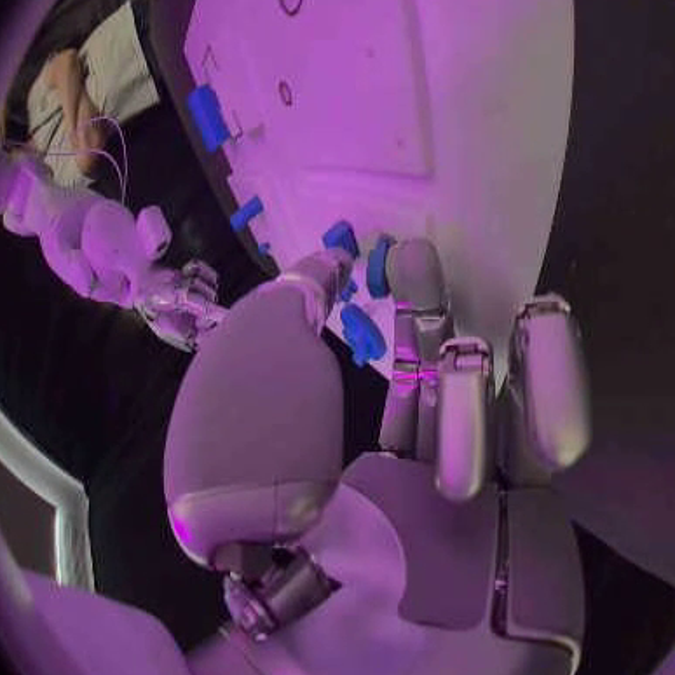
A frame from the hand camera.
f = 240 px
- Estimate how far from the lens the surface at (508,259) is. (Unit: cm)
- ~7.9cm.
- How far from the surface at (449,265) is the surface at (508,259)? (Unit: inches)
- ~1.3in.
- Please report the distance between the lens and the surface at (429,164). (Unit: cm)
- ~8.0cm.
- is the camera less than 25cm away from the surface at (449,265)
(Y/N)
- Y.
